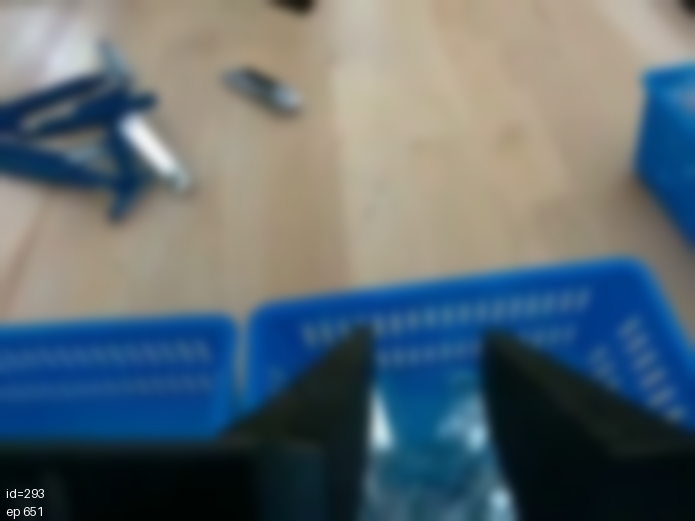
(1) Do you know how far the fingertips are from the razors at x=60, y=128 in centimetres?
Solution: approx. 34.4 cm
